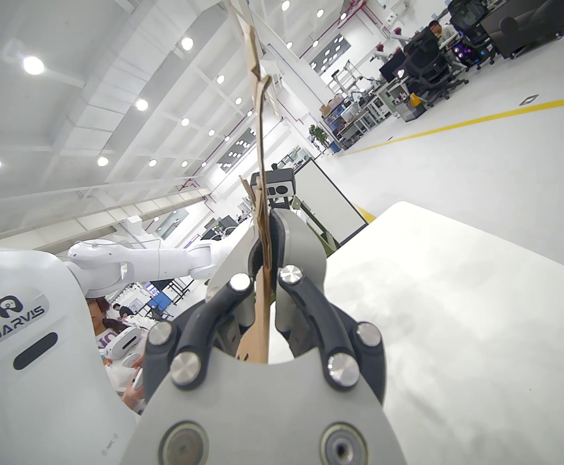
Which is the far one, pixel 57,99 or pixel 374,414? Pixel 57,99 is further.
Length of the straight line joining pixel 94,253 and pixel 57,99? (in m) 4.98m
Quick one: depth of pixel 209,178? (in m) Maybe 6.68m.
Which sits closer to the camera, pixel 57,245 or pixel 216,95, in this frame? Pixel 57,245, it seems.
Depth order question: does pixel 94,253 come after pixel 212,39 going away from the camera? Nope
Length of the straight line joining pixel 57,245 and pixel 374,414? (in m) I get 6.01m.
